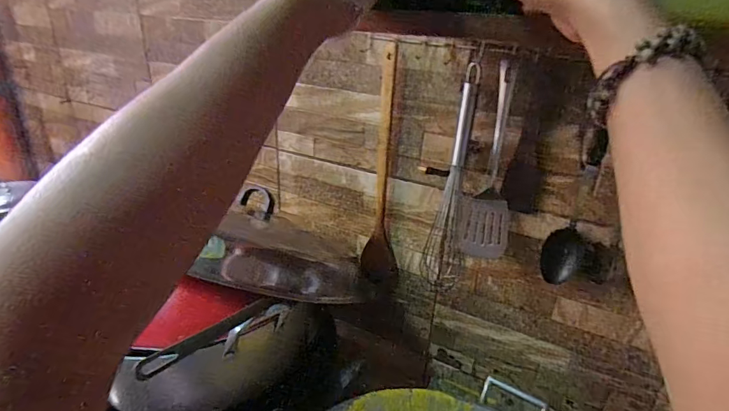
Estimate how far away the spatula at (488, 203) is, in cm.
65.8
